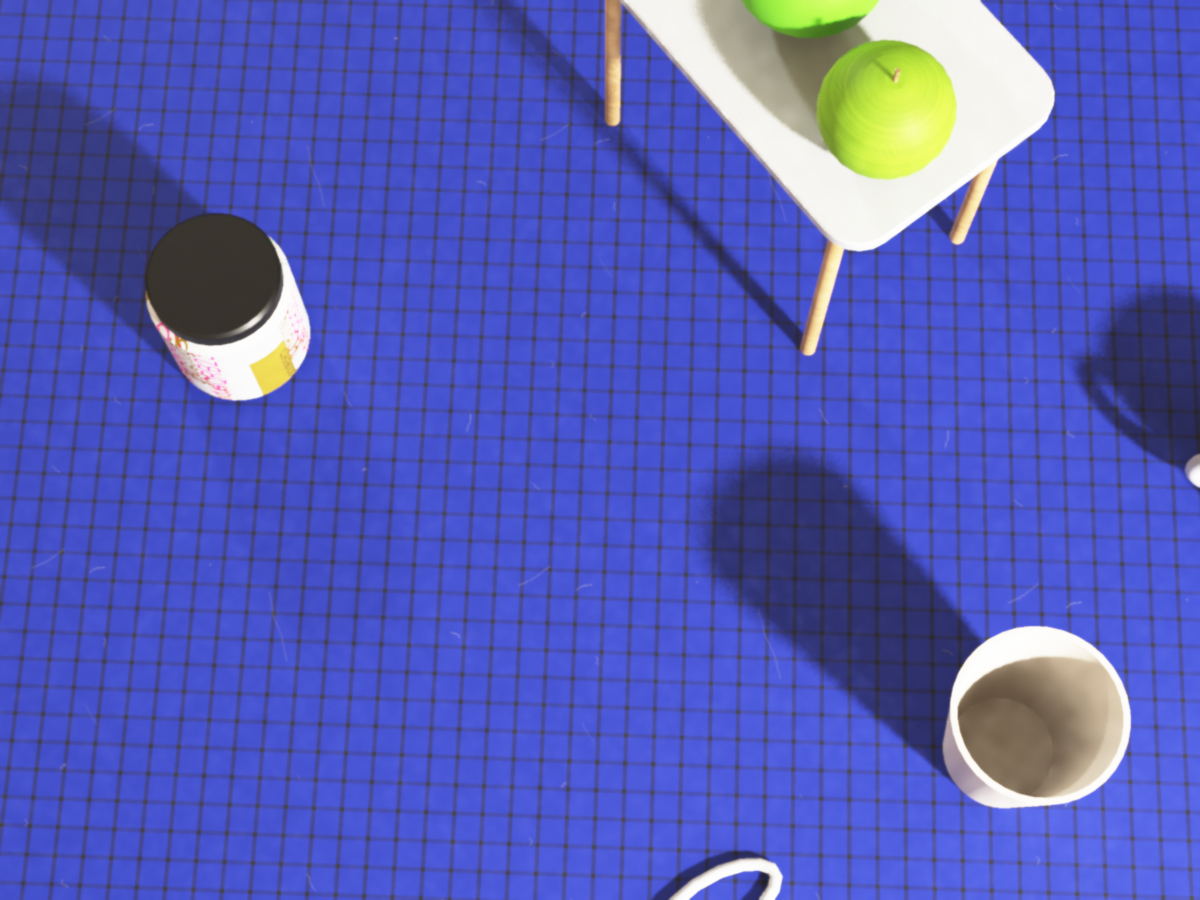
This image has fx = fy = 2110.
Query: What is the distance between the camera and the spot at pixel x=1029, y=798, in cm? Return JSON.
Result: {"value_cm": 106.8}
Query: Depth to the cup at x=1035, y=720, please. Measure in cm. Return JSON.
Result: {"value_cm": 119.2}
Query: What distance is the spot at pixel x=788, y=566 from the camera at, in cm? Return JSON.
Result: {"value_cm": 122.2}
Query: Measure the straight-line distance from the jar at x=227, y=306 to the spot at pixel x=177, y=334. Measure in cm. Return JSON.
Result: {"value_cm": 3.2}
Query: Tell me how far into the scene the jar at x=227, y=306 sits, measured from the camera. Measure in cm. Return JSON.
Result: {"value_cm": 116.1}
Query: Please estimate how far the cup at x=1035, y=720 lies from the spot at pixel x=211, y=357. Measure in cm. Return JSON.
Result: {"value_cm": 50.5}
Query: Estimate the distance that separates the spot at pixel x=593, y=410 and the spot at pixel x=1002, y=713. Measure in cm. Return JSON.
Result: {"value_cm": 29.4}
